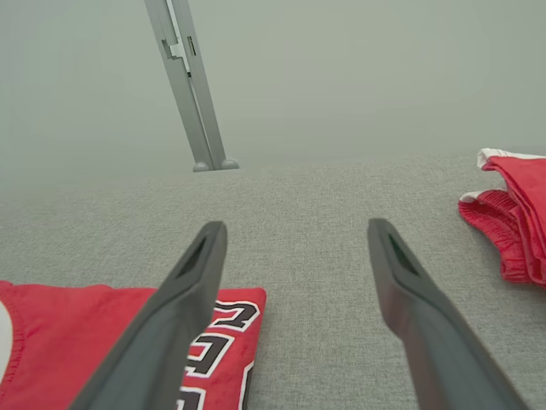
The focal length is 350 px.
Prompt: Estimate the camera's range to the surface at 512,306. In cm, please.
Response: 22.1

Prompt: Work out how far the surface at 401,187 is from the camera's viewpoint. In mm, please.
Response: 361

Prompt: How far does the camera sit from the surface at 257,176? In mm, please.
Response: 431

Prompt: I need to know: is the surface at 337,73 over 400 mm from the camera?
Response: yep

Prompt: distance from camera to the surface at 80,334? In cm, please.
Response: 21.0

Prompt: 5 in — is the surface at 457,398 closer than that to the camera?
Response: yep

